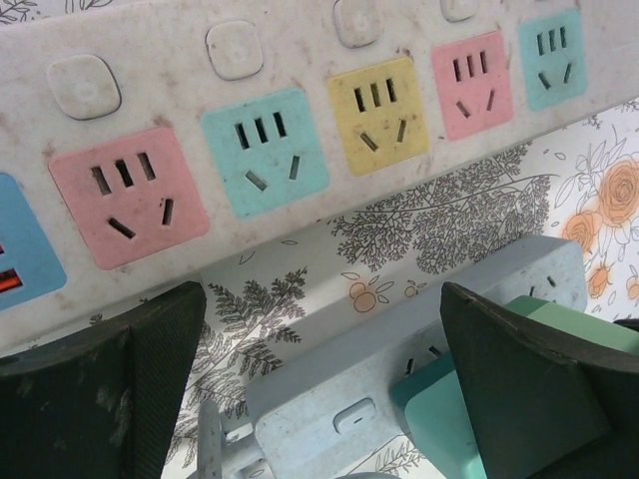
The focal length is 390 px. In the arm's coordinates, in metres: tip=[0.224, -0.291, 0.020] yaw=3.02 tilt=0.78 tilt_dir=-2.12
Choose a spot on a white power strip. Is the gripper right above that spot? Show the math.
White power strip: at (172, 54)
Where the gripper would land: (301, 276)
Gap right in the picture ≈ -0.049 m
Gap up in the picture ≈ 0.077 m
Picture right, in the arm's axes = (cos(yaw), sin(yaw)) = (cos(3.02), sin(3.02)) = (-0.993, 0.121)
Picture up, in the arm's axes = (-sin(yaw), cos(yaw)) = (-0.121, -0.993)
Move = gap right × picture right + gap up × picture up = -0.049 × (-0.993, 0.121) + 0.077 × (-0.121, -0.993) = (0.039, -0.082) m
Target = tip + move = (0.224, -0.291) + (0.039, -0.082) = (0.263, -0.373) m
Distance to move = √(0.039² + (-0.082)²) = 0.091 m
Lined up (within 0.02 m)? 0.091 ≥ 0.02, so no
